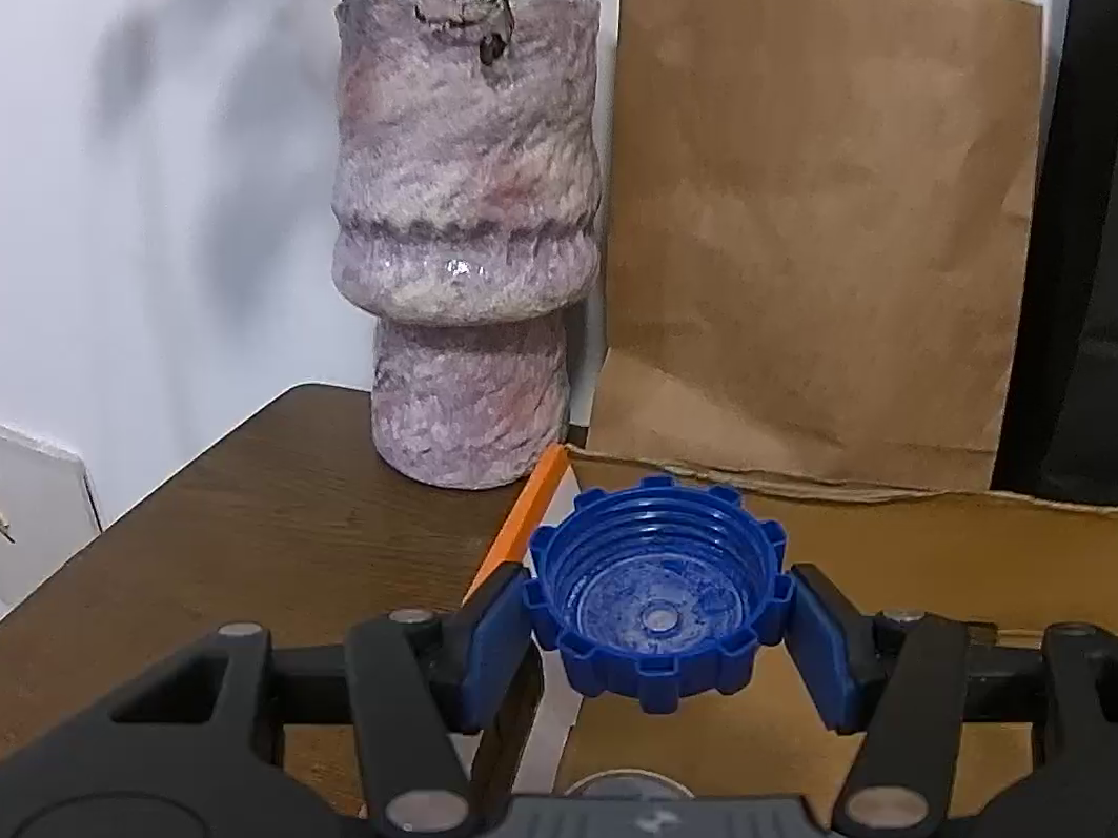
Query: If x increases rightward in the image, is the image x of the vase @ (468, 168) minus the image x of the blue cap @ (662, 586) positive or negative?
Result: Negative
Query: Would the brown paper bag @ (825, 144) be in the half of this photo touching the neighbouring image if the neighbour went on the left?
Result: No
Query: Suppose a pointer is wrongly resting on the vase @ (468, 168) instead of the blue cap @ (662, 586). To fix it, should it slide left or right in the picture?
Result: Right
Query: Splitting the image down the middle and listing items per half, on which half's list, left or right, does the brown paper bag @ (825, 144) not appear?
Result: Left
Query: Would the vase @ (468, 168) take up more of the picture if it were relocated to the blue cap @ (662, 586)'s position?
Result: Yes
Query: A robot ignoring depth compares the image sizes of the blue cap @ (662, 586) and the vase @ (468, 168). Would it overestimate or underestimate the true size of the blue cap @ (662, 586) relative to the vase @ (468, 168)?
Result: Overestimate
